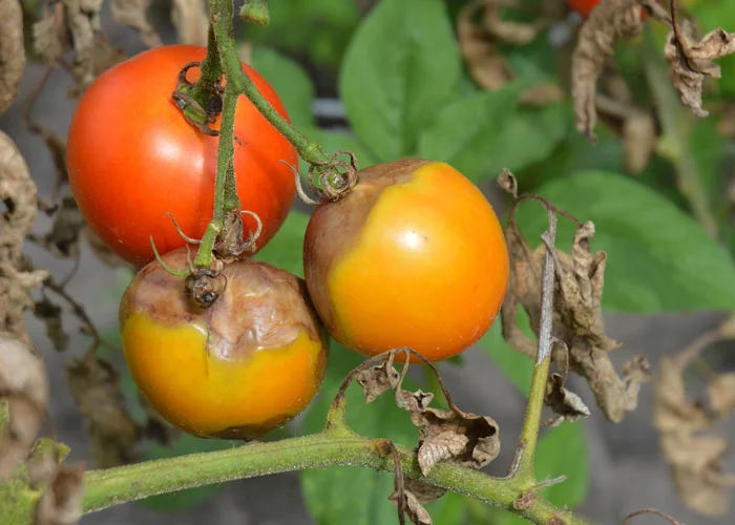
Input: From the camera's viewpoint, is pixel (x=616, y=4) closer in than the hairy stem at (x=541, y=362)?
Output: no
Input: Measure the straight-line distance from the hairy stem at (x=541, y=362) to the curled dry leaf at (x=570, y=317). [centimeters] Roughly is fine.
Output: The distance is about 2 centimeters.
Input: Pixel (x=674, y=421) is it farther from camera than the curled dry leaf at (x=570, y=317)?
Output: yes
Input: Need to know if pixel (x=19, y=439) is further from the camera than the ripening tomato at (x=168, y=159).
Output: no
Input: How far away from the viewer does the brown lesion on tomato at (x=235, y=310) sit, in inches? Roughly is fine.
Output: It's 13 inches away.
